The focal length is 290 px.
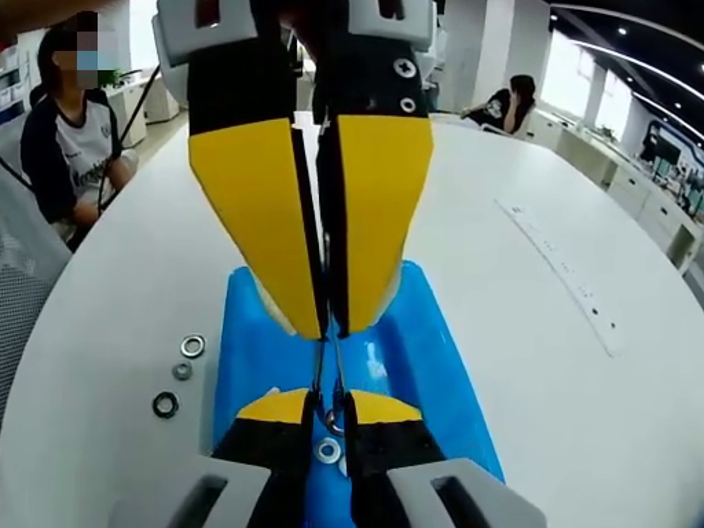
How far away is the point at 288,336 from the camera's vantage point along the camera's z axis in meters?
0.194

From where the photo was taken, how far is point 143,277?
21.7 centimetres

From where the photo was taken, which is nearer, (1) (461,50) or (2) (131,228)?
(2) (131,228)

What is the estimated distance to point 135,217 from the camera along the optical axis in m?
0.281

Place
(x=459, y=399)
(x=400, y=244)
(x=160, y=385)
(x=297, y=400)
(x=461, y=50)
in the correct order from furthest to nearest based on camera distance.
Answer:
(x=461, y=50), (x=160, y=385), (x=459, y=399), (x=297, y=400), (x=400, y=244)

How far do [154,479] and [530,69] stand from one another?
4.864 meters

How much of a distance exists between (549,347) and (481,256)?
123 mm

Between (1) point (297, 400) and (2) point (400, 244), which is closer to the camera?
(2) point (400, 244)

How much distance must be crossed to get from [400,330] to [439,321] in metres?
0.043

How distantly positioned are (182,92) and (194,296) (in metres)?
0.196

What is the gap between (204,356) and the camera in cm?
17.4

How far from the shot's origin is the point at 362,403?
92 mm

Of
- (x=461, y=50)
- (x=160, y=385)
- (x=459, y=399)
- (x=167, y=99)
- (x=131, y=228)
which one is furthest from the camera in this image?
(x=461, y=50)

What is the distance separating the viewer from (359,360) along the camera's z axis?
7.41 inches

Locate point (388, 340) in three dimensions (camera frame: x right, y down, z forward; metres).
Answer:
(0.026, 0.054, 0.200)

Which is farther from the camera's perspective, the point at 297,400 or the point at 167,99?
the point at 167,99

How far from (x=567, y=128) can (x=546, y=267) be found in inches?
115.95

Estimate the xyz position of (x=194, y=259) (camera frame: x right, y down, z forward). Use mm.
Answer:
(-146, -4, 243)

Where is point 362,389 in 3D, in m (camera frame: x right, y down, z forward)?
(0.007, 0.080, 0.172)

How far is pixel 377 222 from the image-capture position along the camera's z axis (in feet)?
0.192

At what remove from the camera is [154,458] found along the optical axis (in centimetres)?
11.4

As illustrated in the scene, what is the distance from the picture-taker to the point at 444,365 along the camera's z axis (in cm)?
14.2

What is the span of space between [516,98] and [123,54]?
5146 millimetres
